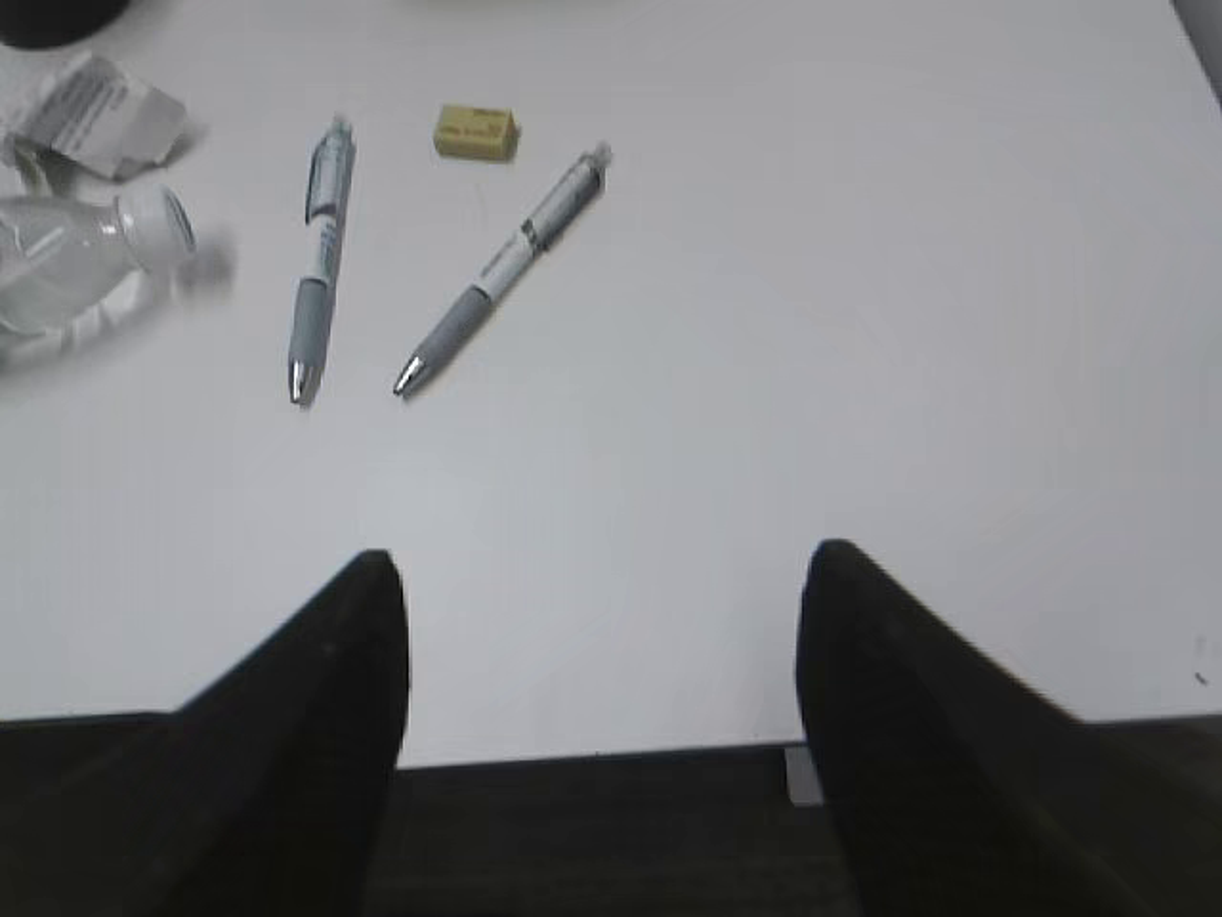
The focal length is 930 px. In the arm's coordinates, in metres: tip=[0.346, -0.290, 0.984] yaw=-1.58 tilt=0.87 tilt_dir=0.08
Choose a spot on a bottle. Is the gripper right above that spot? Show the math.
Bottle: at (65, 249)
Where the gripper would land: (660, 766)
Error right in the image ≈ -0.218 m
Error up in the image ≈ 0.187 m
Image right, in the arm's axes = (cos(yaw), sin(yaw)) = (cos(-1.58), sin(-1.58)) = (-0.009, -1.000)
Image up, in the arm's axes = (-sin(yaw), cos(yaw)) = (1.000, -0.009)
Move = error right * image right + error up * image up = -0.218 * (-0.009, -1.000) + 0.187 * (1.000, -0.009) = (0.189, 0.216) m
Goal = tip + move = (0.346, -0.290) + (0.189, 0.216) = (0.535, -0.074) m
Length of the move = sqrt(0.189^2 + 0.216^2) = 0.287 m
Lined up (within 0.02 m)? 0.287 >= 0.02, so no
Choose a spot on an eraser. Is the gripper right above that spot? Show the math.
Eraser: at (468, 132)
Where the gripper would land: (660, 766)
Error right in the image ≈ -0.074 m
Error up in the image ≈ 0.263 m
Image right, in the arm's axes = (cos(yaw), sin(yaw)) = (cos(-1.58), sin(-1.58)) = (-0.009, -1.000)
Image up, in the arm's axes = (-sin(yaw), cos(yaw)) = (1.000, -0.009)
Move = error right * image right + error up * image up = -0.074 * (-0.009, -1.000) + 0.263 * (1.000, -0.009) = (0.264, 0.072) m
Goal = tip + move = (0.346, -0.290) + (0.264, 0.072) = (0.610, -0.218) m
Length of the move = sqrt(0.264^2 + 0.072^2) = 0.274 m
Lined up (within 0.02 m)? 0.274 >= 0.02, so no
